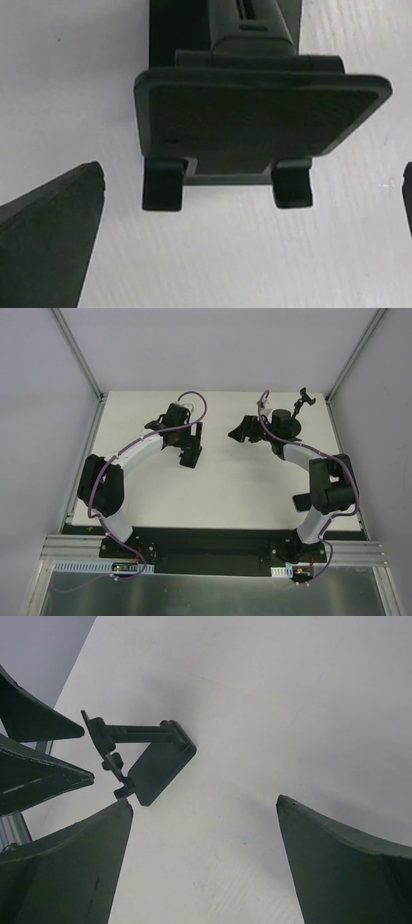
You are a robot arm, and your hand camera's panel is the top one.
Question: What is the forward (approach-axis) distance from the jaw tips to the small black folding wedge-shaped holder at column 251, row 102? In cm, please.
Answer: 0.5 cm

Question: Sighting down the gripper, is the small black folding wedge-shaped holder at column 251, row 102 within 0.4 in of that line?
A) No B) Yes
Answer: A

